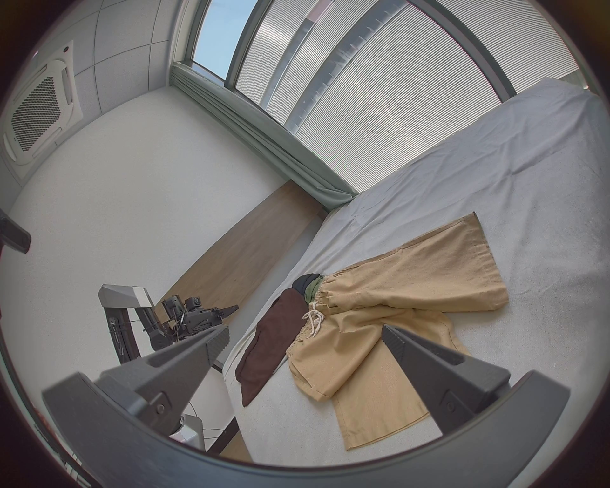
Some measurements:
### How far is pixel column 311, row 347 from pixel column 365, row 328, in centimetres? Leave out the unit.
14.7

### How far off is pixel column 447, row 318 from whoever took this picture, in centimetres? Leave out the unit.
18.5

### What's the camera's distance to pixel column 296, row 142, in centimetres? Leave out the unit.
114.3

